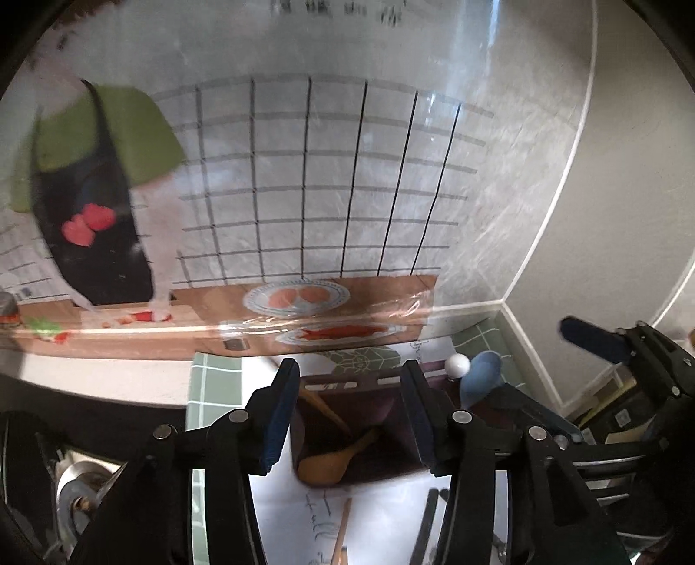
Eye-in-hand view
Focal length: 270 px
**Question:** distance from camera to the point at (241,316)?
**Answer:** 11.4 in.

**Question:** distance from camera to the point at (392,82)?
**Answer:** 5.9 in.

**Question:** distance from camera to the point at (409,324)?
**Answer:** 13.4 in.

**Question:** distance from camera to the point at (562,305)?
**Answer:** 10.4 in.

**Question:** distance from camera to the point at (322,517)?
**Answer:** 7.8 in.

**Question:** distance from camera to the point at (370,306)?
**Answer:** 12.6 in.

